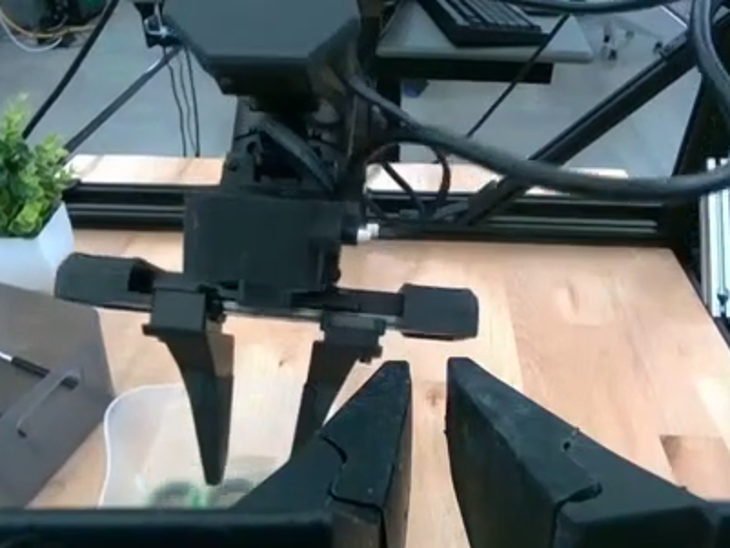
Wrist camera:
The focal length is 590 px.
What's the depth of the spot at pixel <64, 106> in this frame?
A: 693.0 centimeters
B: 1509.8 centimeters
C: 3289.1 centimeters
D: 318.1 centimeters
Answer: D
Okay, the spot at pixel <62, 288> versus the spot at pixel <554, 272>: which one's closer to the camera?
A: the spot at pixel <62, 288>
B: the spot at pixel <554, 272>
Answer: A
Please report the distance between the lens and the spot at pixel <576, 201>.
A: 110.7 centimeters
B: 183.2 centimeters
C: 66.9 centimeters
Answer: C
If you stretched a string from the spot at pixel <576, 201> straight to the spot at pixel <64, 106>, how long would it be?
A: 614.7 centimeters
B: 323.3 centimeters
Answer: B
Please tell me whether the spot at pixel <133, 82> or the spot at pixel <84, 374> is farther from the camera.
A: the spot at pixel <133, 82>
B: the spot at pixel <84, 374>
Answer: A
